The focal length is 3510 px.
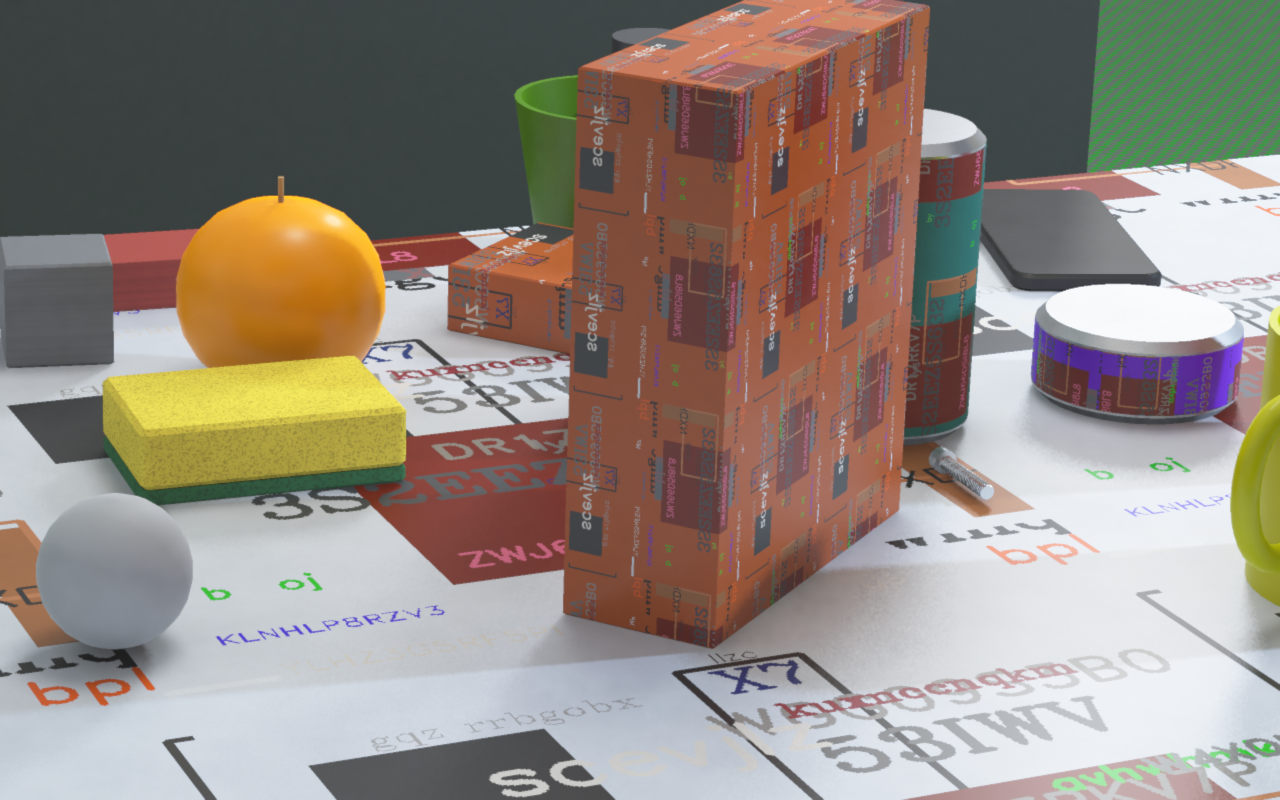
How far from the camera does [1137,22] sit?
607.3 centimetres

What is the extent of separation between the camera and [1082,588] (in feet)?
4.075

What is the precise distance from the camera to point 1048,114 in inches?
81.81

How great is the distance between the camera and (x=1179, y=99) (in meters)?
5.560

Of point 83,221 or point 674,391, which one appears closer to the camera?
point 674,391

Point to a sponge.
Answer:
[253,430]

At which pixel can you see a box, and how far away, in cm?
(739, 308), 114.6 cm

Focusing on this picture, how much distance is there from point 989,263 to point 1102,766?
0.546 meters

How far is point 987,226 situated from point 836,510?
1.383 ft

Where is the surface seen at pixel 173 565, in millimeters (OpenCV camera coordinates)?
(-152, 54, 1145)

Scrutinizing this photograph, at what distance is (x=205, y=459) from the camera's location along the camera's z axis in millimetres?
1289

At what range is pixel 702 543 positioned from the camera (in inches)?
46.01

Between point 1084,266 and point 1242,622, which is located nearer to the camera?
point 1242,622

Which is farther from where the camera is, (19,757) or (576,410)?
(576,410)

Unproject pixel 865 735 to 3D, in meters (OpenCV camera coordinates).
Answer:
(0.072, 0.107, 1.118)

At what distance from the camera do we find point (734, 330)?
1.146 meters

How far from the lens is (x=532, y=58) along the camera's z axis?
1.925 metres

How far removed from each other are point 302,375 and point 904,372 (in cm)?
23.3

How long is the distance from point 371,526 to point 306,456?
45 mm
